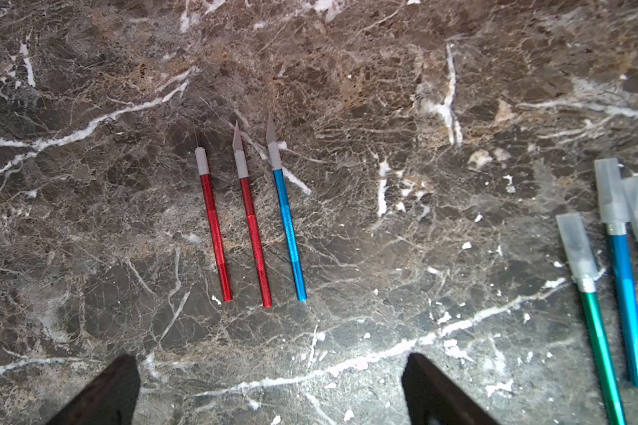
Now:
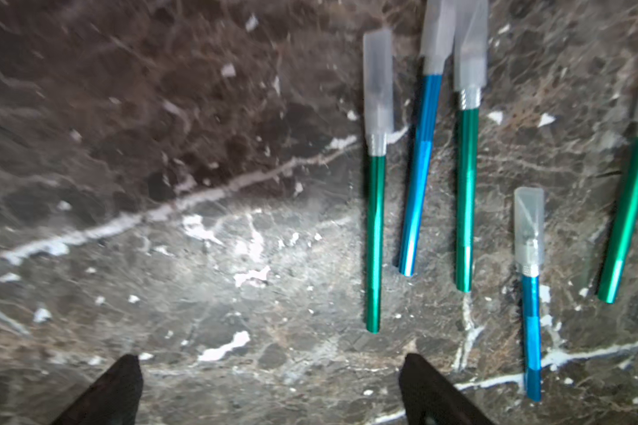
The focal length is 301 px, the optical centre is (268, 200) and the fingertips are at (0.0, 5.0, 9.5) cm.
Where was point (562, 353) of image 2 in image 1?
out of view
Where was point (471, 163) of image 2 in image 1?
out of view
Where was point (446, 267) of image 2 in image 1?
out of view
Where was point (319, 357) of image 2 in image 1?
out of view
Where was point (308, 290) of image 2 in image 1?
[550, 401]
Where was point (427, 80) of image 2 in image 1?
[614, 238]
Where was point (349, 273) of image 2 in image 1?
[584, 386]
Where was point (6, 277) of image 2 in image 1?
[329, 385]
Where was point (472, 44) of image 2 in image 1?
out of view
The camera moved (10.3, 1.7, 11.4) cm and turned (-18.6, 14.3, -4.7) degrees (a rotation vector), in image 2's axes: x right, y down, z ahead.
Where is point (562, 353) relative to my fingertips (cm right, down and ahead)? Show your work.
Same point in image 1: out of view, so can't triangulate
Depth by eye ≈ 19.8 cm
Right of the camera ≈ 19.5 cm
Down from the camera ≈ 9.5 cm
Offset = (right, down, depth) - fingertips = (19.5, 9.5, 19.8) - (0.0, 5.0, 9.5) = (19.5, 4.5, 10.3) cm
Between the fingers? no
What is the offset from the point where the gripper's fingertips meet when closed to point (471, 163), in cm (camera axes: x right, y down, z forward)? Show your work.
Same point in image 1: out of view, so can't triangulate
Depth by eye ≈ 14.6 cm
Right of the camera = (x - centre x) * depth / focal length = (471 - 268) * 14.6 / 301 = 9.8 cm
Down from the camera = (y - centre y) * depth / focal length = (163 - 200) * 14.6 / 301 = -1.8 cm
Offset = (right, down, depth) - fingertips = (9.8, -1.8, 14.6) - (0.0, 5.0, 9.5) = (9.8, -6.8, 5.1) cm
Between the fingers? no
